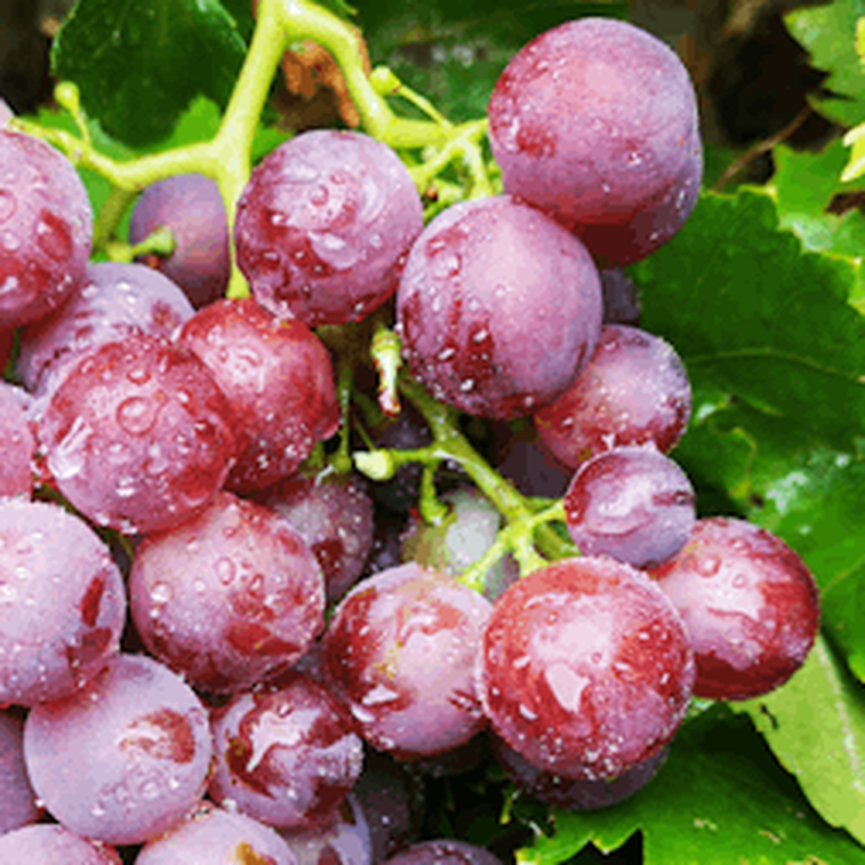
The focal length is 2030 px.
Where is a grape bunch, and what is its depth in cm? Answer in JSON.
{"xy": [261, 637], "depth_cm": 20.5}
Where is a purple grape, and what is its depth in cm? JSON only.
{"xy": [600, 131], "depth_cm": 20.2}
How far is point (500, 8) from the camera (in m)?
0.30
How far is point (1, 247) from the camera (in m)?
0.21
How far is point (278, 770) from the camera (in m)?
0.21
